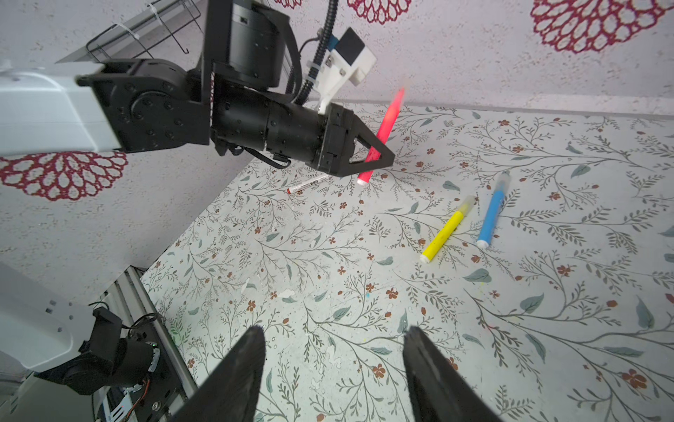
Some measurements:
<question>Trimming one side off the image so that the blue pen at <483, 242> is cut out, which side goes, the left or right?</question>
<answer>right</answer>
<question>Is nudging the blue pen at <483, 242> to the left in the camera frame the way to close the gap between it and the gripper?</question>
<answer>yes</answer>
